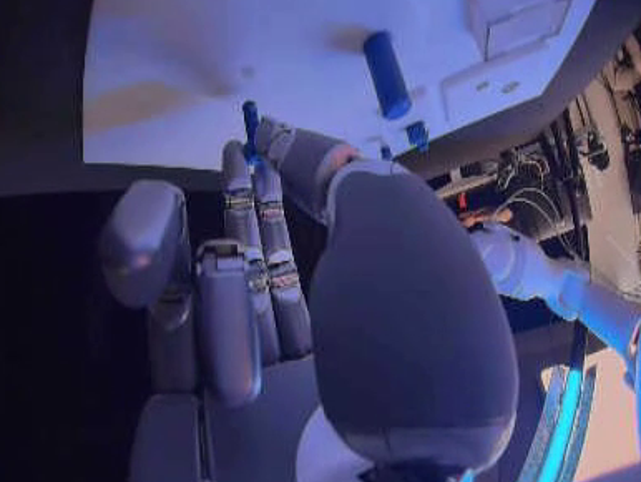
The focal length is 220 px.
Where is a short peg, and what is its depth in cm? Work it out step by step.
Location: (386, 73)
Edges: (374, 32), (399, 118)
Apparent span = √((399 - 374)² + (118 - 32)²) = 90 px
True span ≈ 4.3 cm
Depth = focal length · true span / apparent span = 220 · 4.3 / 90 = 10.5 cm
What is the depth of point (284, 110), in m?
0.165
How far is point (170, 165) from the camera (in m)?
0.178
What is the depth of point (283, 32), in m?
0.098
